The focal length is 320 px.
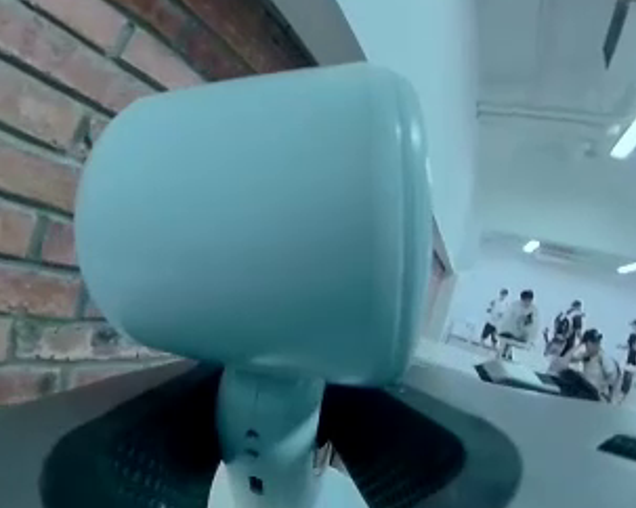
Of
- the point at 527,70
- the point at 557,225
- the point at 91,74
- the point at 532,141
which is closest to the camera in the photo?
the point at 91,74

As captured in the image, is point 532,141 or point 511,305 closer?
point 532,141

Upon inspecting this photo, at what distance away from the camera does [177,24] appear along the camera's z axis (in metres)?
0.298

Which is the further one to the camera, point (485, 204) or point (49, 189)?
point (485, 204)

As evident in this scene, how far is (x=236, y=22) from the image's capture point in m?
0.372

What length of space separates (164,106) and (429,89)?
0.969 m

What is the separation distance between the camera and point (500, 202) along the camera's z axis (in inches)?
150.18

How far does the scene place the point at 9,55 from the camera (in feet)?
0.541

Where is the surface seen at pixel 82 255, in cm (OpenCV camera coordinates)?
(-5.8, 0.2, 6.7)

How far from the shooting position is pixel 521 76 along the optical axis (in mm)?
2284

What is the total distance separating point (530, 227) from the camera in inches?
152.87

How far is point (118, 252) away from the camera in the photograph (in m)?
0.064

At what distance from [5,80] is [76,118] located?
79 mm

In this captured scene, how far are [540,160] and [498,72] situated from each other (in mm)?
1356

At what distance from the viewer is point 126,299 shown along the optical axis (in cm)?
6.7

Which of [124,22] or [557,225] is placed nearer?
[124,22]

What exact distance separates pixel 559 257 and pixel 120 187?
213.48 inches

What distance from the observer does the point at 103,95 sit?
258mm

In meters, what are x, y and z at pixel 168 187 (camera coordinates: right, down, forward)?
(-0.030, -0.013, 0.058)

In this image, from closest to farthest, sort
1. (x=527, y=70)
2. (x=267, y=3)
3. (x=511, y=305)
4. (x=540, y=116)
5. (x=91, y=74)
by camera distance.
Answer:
(x=91, y=74), (x=267, y=3), (x=527, y=70), (x=540, y=116), (x=511, y=305)

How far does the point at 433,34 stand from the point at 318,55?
0.575 metres

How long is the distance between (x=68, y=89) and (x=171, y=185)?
0.304 meters

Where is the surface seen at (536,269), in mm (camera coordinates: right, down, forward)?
(3118, 297, 4215)
